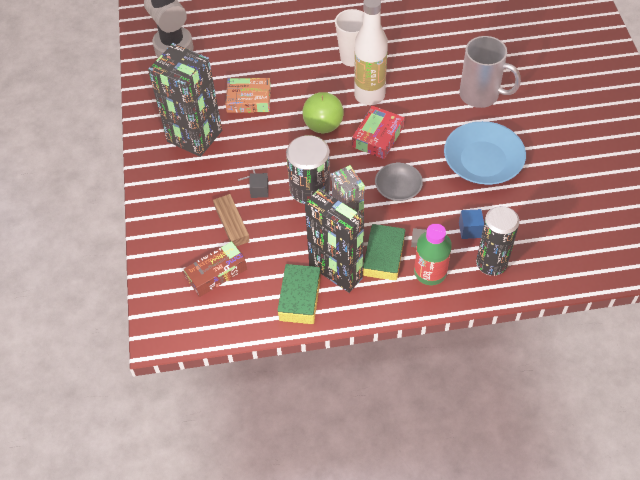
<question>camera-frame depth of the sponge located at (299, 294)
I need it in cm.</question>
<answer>144</answer>
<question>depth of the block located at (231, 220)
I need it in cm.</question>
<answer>154</answer>
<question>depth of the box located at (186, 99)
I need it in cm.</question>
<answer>152</answer>
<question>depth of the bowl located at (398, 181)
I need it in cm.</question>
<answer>160</answer>
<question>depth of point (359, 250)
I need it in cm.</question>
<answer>141</answer>
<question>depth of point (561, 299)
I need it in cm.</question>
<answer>146</answer>
